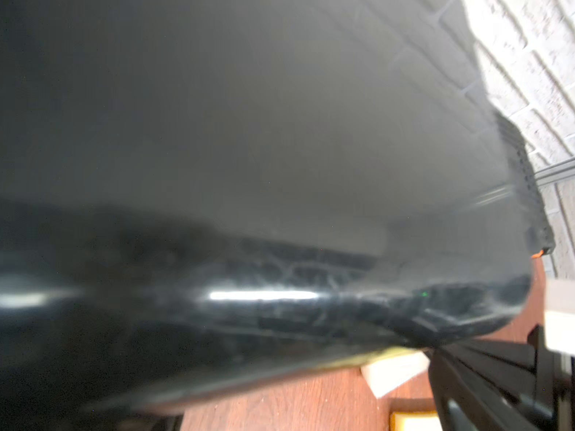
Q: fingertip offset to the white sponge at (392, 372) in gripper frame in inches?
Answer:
right by 3.6 in, down by 7.2 in, forward by 4.4 in
